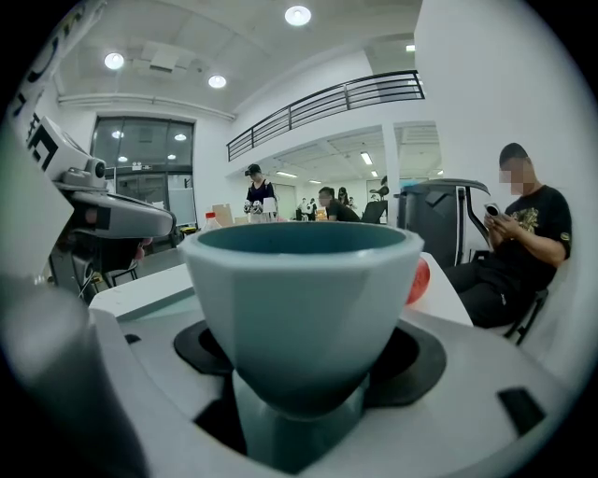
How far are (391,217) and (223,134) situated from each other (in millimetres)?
6327

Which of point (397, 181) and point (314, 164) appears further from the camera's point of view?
point (314, 164)

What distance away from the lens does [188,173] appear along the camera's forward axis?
4034mm

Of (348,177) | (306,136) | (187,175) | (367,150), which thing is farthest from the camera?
(348,177)

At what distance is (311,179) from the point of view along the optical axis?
5906 millimetres

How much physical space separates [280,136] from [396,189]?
3.038 meters

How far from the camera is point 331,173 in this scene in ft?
17.995

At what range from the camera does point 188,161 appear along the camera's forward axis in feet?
12.889

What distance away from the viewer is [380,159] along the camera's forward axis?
390.7 centimetres

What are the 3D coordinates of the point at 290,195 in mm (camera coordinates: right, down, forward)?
(-585, -1957, 6551)

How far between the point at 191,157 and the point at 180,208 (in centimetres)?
192.7

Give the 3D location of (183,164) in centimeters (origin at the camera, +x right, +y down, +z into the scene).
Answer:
(-421.3, -255.7, 382.0)

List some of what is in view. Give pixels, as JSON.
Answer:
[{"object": "cup", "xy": [305, 307]}]

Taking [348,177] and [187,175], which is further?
[348,177]

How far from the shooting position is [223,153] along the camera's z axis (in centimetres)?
462.2

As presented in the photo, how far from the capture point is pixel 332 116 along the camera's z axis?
2.395 m

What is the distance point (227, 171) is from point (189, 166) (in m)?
1.447

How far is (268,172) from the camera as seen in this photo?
5.320 metres
